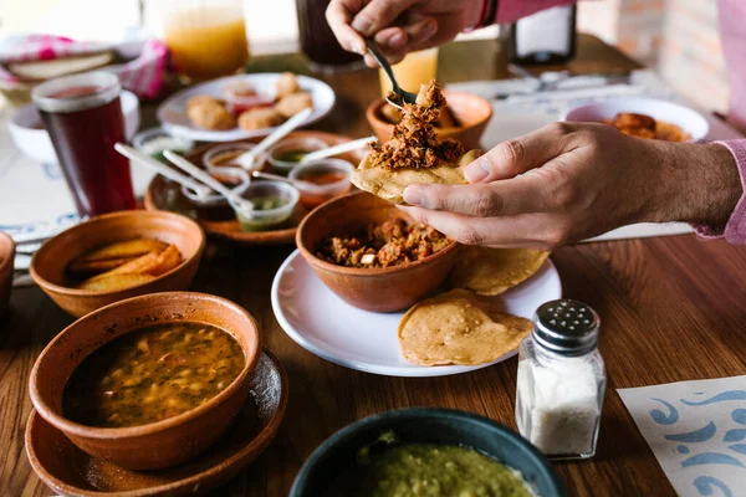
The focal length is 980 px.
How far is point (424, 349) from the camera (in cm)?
70.3
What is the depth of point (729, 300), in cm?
77.2
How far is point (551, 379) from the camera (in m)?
0.621
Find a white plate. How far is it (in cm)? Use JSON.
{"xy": [369, 327], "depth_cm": 76.2}
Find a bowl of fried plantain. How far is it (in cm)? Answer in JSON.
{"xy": [118, 259], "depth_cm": 84.1}
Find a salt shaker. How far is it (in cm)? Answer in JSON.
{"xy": [561, 380], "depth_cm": 61.9}
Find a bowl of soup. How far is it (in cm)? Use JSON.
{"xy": [148, 377], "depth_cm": 67.2}
